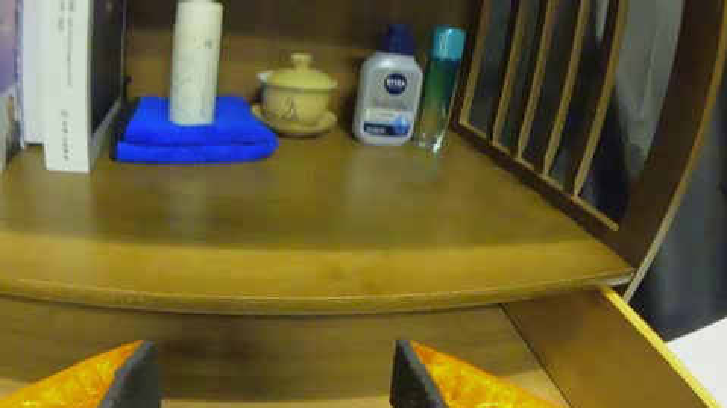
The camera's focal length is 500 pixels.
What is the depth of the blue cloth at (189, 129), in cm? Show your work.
Physical size ≈ 11.8 cm
Opposite edges: (123, 131), (267, 128)
Size in the image = √((267 - 123)² + (131 - 128)²) = 144 px
Depth = focal length · physical size / size in the image = 500 · 11.8 / 144 = 41.0 cm
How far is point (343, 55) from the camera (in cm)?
54.0
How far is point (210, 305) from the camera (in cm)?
23.2
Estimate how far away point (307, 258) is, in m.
0.276
